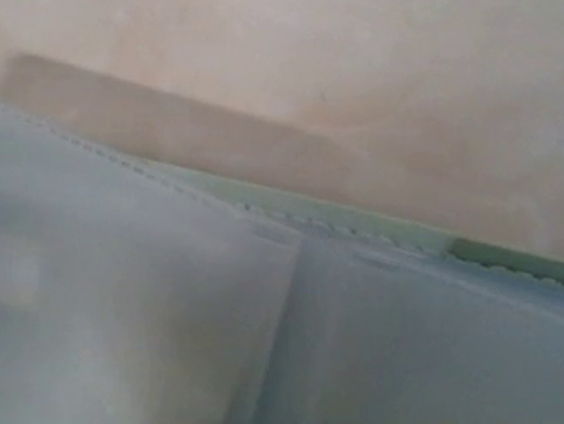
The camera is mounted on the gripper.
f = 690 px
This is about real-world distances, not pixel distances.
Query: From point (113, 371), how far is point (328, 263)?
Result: I'd say 3.5 cm.
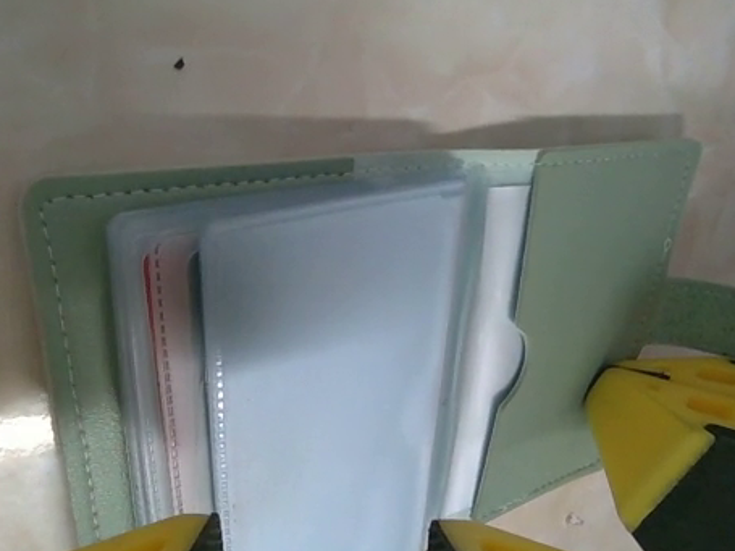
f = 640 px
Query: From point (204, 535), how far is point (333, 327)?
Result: I'd say 4.7 cm.
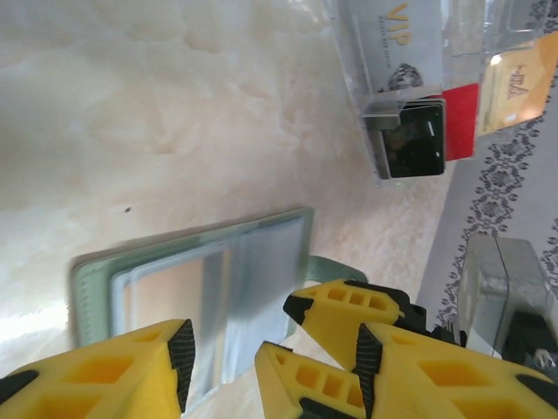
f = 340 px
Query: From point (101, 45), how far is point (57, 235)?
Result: I'd say 6.6 cm.
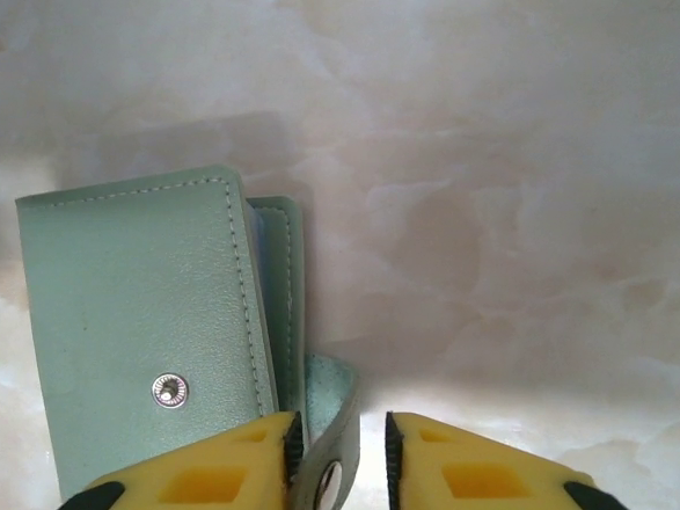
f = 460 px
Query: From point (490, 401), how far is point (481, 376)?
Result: I'd say 0.7 cm.
